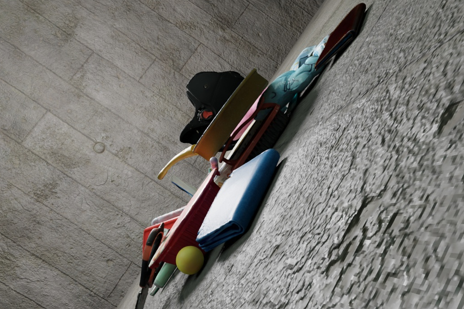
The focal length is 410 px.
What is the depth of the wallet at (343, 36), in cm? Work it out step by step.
Opposite edges: (366, 8), (314, 68)
True span across the view ≈ 13.5 cm
Span in the image = √((366 - 314)² + (68 - 8)²) = 79 px
Distance = focal length · true span / span in the image = 410 · 13.5 / 79 = 70.1 cm
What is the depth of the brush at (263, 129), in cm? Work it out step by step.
Opposite edges: (279, 105), (229, 170)
True span across the view ≈ 14.5 cm
Span in the image = √((279 - 229)² + (170 - 105)²) = 82 px
Distance = focal length · true span / span in the image = 410 · 14.5 / 82 = 72.5 cm
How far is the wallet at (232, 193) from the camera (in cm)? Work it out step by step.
Opposite edges: (262, 152), (210, 250)
True span across the view ≈ 14.7 cm
Span in the image = √((262 - 210)² + (250 - 152)²) = 111 px
Distance = focal length · true span / span in the image = 410 · 14.7 / 111 = 54.3 cm
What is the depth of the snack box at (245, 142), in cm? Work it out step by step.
Opposite edges: (214, 182), (284, 113)
True span across the view ≈ 21.0 cm
Span in the image = √((284 - 214)² + (182 - 113)²) = 98 px
Distance = focal length · true span / span in the image = 410 · 21.0 / 98 = 87.9 cm
